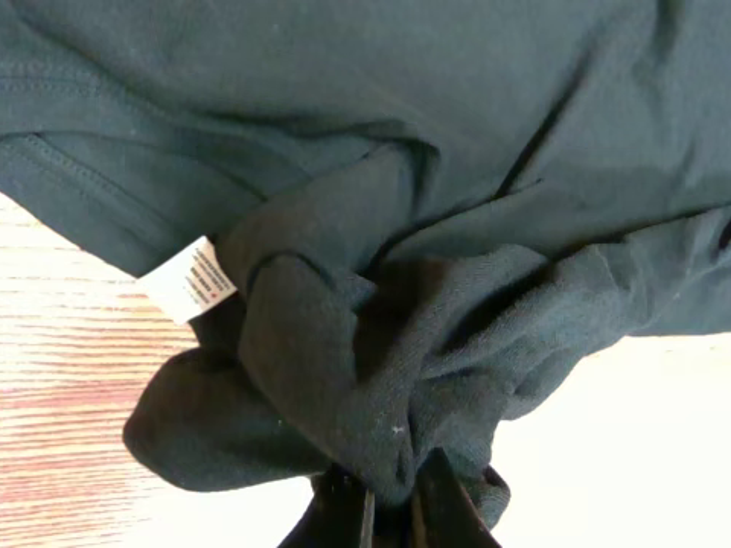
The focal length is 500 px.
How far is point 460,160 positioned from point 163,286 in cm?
13.4

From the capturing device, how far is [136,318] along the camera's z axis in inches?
8.50

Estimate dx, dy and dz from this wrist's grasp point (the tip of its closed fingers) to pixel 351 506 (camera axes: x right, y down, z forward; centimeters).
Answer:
(-0.7, -0.4, -3.2)

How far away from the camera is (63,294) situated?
0.686 feet

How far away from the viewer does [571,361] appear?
23.5cm

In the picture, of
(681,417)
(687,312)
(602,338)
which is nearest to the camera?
(602,338)

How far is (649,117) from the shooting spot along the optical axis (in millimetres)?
227

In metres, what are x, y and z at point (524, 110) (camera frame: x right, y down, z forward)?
(0.071, -0.073, 0.215)

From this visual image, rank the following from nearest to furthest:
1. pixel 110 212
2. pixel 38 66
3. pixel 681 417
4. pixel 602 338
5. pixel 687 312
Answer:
pixel 38 66
pixel 110 212
pixel 602 338
pixel 687 312
pixel 681 417

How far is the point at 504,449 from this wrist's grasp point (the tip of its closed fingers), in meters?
0.192

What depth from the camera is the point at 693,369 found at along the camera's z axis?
0.281m

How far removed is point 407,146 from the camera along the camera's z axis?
0.686ft

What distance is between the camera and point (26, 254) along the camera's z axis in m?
0.204

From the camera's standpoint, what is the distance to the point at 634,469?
0.283 metres

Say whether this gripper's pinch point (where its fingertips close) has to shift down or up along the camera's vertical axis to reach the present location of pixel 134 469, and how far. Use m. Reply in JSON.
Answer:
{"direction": "down", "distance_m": 0.053}

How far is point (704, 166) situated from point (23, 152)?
0.299m

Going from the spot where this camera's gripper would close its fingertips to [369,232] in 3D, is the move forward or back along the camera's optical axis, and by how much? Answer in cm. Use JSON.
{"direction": "forward", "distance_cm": 10.7}

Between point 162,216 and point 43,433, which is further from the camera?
point 43,433

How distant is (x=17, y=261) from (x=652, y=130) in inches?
11.24

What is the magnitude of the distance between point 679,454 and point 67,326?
1.105 feet

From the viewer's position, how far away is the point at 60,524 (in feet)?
0.730

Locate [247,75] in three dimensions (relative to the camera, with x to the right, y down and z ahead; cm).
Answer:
(-4.3, -7.3, 18.4)

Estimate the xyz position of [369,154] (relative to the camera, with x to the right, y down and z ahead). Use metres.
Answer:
(0.002, -0.050, 0.207)

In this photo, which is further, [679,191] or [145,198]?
[679,191]

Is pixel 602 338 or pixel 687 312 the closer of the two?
pixel 602 338

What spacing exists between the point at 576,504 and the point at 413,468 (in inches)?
10.12

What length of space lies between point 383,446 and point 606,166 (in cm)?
20.1
